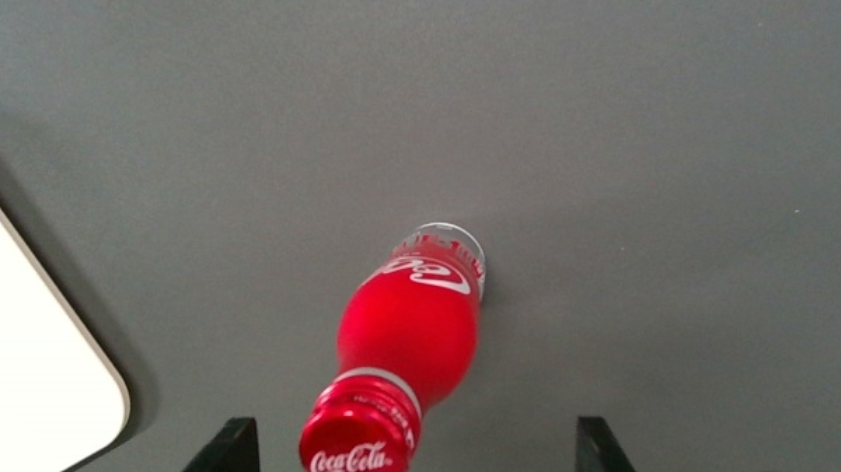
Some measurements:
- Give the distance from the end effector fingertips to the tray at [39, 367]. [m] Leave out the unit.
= 0.308
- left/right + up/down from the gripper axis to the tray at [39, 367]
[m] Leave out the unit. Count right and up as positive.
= -0.247, -0.050
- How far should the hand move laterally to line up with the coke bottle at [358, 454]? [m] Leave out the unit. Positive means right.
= -0.010
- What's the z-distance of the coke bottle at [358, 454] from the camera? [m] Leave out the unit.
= 0.126
